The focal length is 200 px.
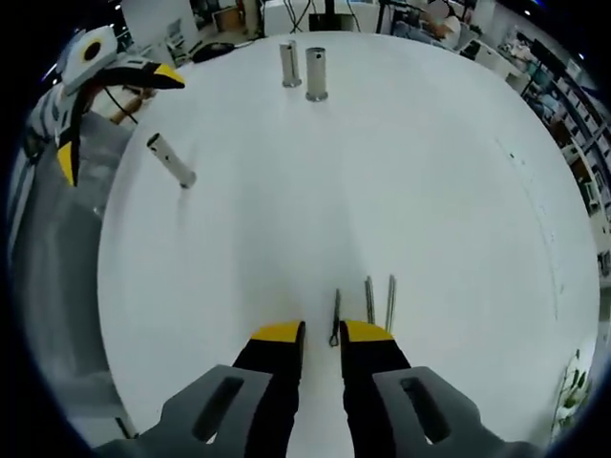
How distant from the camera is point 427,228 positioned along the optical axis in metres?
0.142

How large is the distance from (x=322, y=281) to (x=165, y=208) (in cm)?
15.8

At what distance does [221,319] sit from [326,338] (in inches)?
2.89

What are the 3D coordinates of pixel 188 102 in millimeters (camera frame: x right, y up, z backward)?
(-193, 199, -214)

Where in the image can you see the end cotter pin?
[335, 319]

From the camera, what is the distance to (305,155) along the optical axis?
166 millimetres

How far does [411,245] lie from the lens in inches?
5.43

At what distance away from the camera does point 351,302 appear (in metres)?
0.126

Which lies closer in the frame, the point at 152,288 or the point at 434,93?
the point at 152,288

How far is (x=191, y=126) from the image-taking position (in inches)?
7.50

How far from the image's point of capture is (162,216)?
150 mm

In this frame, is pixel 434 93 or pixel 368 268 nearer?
pixel 368 268

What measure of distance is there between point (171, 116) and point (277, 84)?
0.165 m

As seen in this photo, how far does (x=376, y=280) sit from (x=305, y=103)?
19.4cm

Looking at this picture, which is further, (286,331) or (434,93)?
(434,93)

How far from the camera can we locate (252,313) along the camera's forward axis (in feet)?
0.407

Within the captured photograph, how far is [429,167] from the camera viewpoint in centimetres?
16.2

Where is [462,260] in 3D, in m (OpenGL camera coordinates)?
(0.120, -0.022, -0.133)
